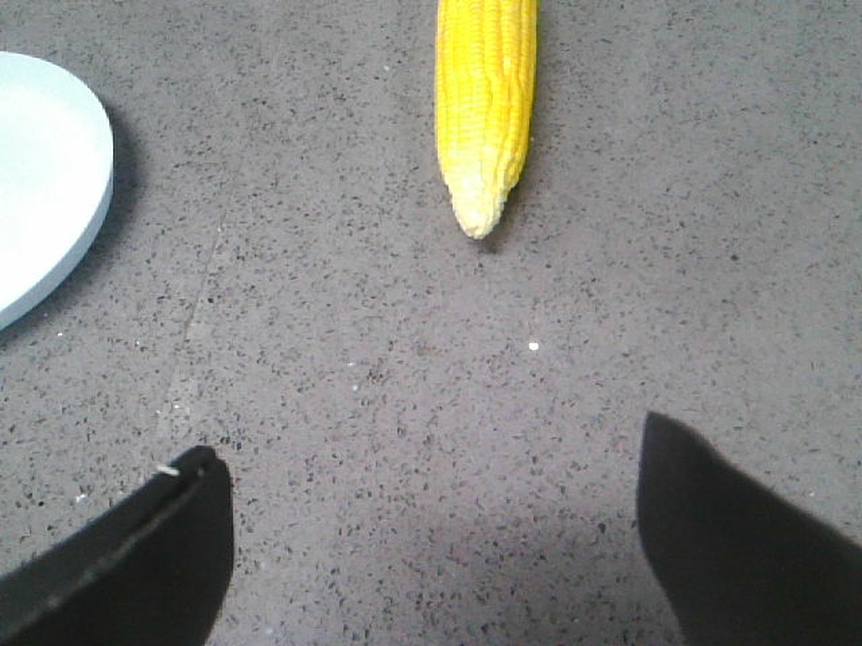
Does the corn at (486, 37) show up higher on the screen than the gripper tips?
Yes
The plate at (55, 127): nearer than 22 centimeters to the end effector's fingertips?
No
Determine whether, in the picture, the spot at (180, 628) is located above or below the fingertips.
Below
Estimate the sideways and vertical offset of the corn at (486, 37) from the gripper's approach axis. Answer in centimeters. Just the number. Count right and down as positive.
[2.3, -8.0]
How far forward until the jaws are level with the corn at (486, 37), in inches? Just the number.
9.4
